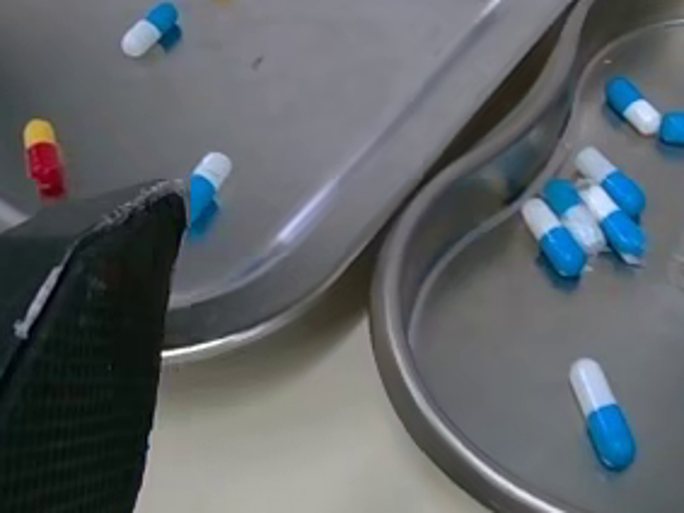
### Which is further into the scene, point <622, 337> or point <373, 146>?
Point <373, 146>.

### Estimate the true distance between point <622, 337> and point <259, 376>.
Approx. 7.9 centimeters.

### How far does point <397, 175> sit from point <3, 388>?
Approx. 15.2 centimeters.

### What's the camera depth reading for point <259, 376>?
Approx. 20.4 centimeters.

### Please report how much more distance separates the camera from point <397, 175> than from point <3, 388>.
Approx. 14.6 centimeters.

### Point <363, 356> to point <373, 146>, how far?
Approx. 6.2 centimeters.

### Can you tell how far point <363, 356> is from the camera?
Approx. 20.5 centimeters.

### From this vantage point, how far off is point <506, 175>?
Approx. 22.2 centimeters.

